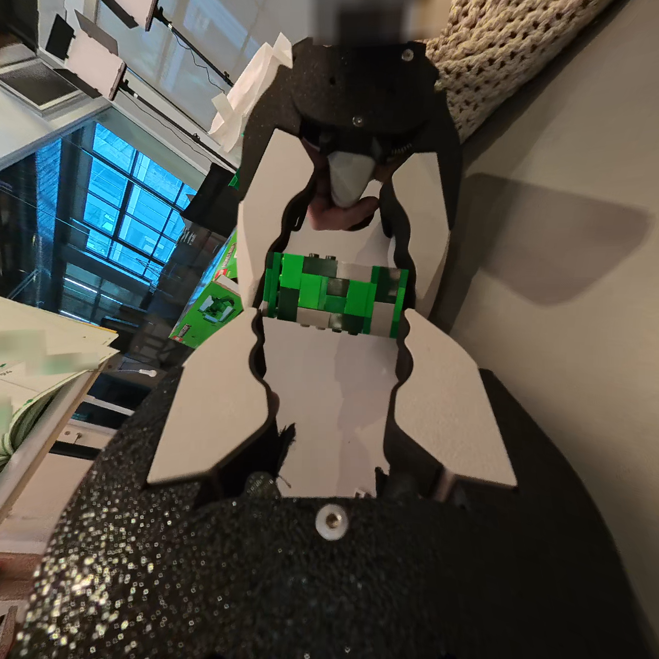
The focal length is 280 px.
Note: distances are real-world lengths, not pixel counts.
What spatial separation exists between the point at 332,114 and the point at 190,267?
4.383m

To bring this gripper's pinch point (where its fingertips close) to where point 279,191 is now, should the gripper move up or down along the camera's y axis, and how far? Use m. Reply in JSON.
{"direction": "up", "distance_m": 0.059}

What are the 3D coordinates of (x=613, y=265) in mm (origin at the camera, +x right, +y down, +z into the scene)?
(106, -24, 104)

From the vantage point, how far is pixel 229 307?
20.50 inches

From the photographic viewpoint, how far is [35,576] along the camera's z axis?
1.531 meters

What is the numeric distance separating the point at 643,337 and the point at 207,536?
13.3 centimetres

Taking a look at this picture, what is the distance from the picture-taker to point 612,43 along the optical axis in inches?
5.92

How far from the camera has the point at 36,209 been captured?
363.2 cm

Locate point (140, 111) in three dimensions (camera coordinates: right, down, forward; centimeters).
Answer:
(-235.2, -271.4, 343.5)

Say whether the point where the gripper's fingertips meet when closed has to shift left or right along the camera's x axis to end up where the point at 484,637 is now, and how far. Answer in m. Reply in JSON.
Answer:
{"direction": "right", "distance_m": 0.020}

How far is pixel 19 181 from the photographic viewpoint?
3245mm

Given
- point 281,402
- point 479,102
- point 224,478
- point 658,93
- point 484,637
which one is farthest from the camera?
point 281,402

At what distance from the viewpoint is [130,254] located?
184.39 inches

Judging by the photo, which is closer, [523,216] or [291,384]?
[523,216]

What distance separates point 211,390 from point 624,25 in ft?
0.900

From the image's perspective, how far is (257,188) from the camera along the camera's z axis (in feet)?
0.448

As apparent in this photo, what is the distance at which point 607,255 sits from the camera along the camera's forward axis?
0.349 feet

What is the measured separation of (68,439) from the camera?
2.867m

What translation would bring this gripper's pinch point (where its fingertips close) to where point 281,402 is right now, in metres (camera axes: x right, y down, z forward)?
(-0.044, 0.075, 0.107)

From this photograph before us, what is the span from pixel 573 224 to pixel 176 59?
4.753 m

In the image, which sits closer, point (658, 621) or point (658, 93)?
point (658, 621)

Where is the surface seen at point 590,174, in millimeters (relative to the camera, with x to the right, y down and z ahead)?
(119, -71, 126)

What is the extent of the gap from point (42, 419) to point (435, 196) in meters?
0.479

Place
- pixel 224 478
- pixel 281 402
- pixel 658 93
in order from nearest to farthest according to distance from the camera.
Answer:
1. pixel 224 478
2. pixel 658 93
3. pixel 281 402

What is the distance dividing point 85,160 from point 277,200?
5.468 meters

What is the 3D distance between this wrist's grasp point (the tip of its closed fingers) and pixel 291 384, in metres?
0.129

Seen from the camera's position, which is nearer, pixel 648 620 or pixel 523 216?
pixel 648 620
